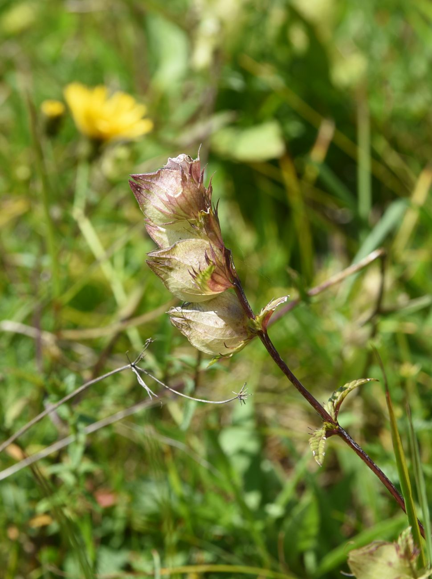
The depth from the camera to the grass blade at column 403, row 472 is 16.2 cm.
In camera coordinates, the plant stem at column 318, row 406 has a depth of 15.8 cm.
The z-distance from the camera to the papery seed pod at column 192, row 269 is 15.8 cm.
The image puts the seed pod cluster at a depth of 15.9 cm.
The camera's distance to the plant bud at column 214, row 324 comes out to 15.8 cm.
